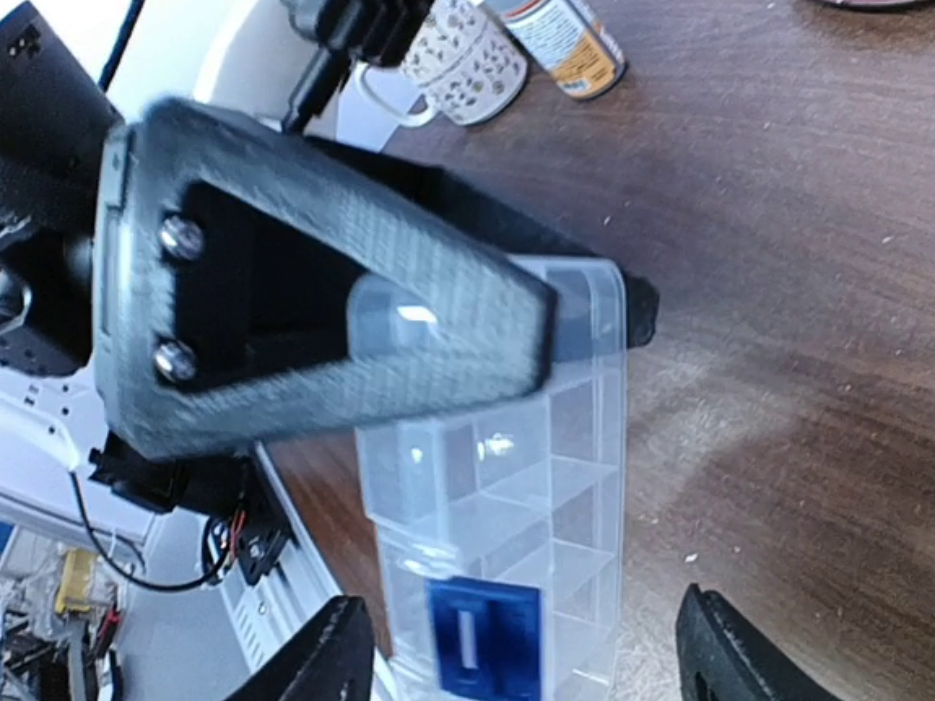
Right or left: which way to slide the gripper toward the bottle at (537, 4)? Right.
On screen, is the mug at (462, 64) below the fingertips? No.
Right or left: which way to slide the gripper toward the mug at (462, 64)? Left.
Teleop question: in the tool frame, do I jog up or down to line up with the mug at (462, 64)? Up.
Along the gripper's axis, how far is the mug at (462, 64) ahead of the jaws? 15.8 inches.
